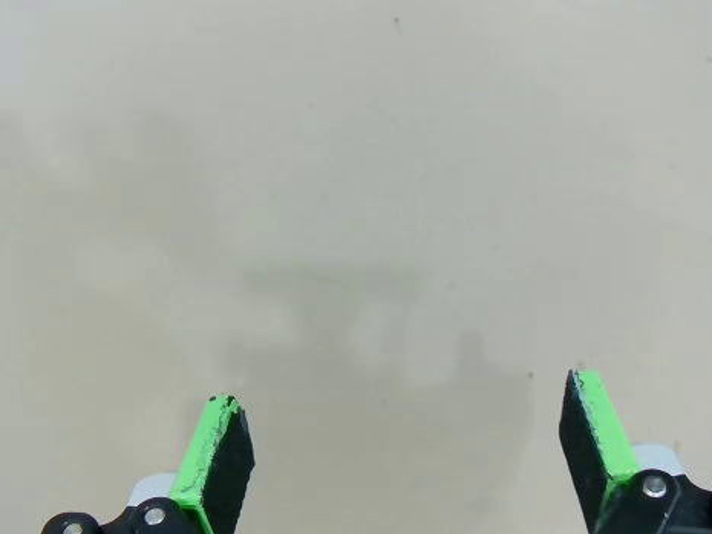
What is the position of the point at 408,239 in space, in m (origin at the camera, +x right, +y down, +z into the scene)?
(0.024, -0.013, 0.258)

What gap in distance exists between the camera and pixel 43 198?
0.24 metres

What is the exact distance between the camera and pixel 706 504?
82 millimetres

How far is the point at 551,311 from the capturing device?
0.861ft

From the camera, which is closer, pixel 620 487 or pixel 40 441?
pixel 620 487

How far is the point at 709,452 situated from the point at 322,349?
231 mm

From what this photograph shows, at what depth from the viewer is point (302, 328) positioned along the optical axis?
247mm

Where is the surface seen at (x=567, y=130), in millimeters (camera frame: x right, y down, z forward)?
(113, -73, 277)

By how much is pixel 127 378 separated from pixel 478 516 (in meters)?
0.18

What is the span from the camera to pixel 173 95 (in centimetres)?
25.5

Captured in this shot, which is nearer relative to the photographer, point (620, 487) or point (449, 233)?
point (620, 487)

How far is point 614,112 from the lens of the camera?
0.28 meters

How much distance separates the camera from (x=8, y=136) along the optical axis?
0.24m

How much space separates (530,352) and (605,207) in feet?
0.29

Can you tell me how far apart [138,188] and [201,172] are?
31 millimetres

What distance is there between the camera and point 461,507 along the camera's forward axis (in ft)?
0.80

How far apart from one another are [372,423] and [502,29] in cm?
21.7

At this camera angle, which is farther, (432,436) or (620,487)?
(432,436)

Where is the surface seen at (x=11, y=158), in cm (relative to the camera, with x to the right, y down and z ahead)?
(-17.4, -5.5, 24.0)

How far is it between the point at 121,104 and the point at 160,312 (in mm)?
105

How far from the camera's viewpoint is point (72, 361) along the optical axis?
0.762 ft
